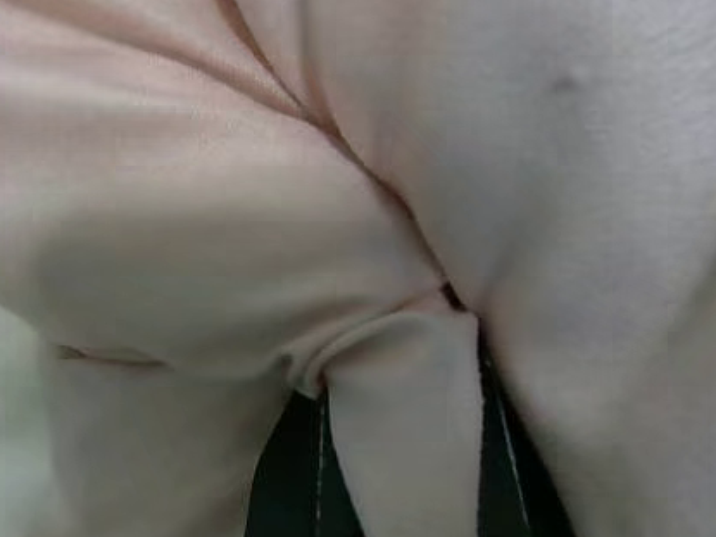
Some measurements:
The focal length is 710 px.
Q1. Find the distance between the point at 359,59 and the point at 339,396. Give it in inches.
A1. 1.3 in.

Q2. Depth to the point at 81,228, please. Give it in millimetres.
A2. 70 mm.

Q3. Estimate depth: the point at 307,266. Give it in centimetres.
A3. 7.2 cm.

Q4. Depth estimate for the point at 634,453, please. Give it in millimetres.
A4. 66 mm.

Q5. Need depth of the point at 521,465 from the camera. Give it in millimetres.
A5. 71 mm.

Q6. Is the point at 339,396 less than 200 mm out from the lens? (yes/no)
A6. Yes.

